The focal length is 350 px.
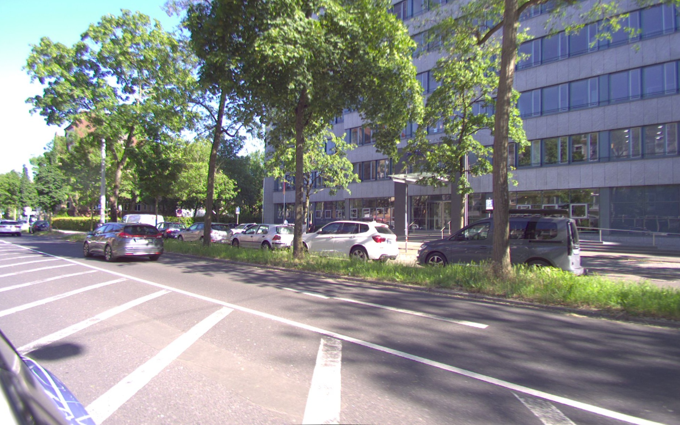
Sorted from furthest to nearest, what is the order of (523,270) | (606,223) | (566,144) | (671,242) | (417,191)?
(417,191) → (566,144) → (606,223) → (671,242) → (523,270)

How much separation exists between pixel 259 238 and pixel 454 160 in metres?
12.5

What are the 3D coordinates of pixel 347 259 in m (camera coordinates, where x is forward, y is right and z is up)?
(11.67, 0.43, -1.54)

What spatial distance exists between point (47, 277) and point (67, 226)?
4706cm

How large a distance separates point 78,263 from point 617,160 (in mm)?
30036

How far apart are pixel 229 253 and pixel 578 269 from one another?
37.9 ft

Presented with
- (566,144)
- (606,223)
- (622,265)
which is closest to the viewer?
(622,265)

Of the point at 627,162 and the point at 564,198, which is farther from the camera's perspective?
the point at 564,198

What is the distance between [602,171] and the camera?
78.0 feet

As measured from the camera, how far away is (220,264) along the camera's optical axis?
13.1 m

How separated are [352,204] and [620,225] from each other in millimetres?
23026

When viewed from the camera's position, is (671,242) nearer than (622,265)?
No

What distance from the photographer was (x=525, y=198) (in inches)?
1345

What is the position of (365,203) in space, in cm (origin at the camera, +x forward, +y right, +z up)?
(4062, 352, 88)

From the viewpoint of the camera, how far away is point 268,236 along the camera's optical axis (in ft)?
52.5

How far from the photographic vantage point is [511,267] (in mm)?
7780

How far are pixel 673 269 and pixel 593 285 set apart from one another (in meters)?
11.6

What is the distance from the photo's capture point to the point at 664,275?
42.4 ft

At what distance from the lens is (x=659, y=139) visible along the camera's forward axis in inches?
872

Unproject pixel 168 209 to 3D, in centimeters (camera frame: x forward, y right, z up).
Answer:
(6154, -2891, 24)

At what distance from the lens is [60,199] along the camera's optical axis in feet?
118

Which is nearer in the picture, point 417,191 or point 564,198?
point 564,198

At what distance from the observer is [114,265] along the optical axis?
469 inches
